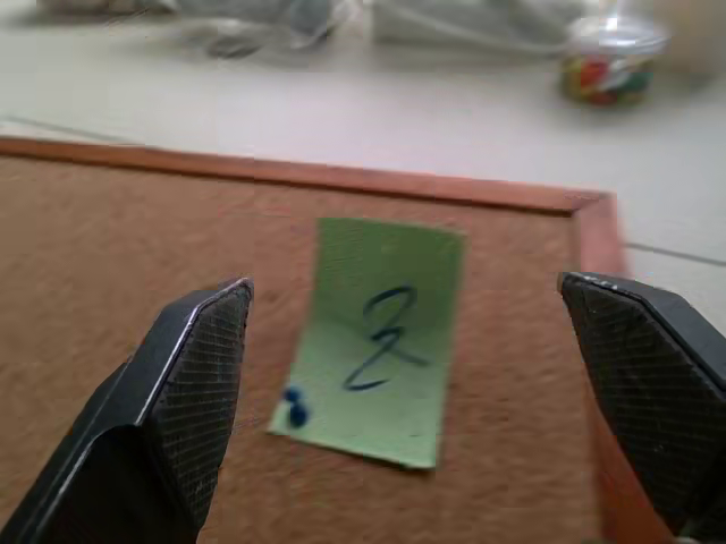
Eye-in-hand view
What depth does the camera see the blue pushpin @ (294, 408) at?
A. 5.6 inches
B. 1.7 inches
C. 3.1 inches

A

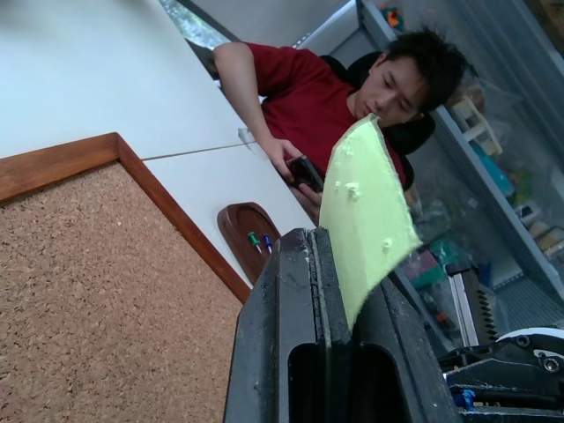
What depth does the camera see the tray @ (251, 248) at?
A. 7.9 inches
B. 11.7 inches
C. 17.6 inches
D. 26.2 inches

B

